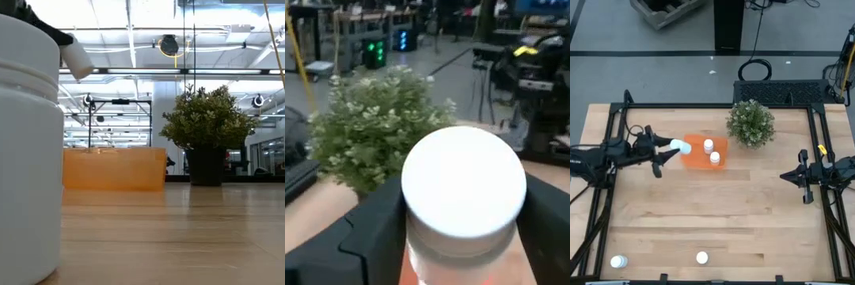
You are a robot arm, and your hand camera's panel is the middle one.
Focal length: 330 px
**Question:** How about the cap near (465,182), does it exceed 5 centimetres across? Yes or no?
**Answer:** no

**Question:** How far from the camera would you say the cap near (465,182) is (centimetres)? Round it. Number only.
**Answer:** 9

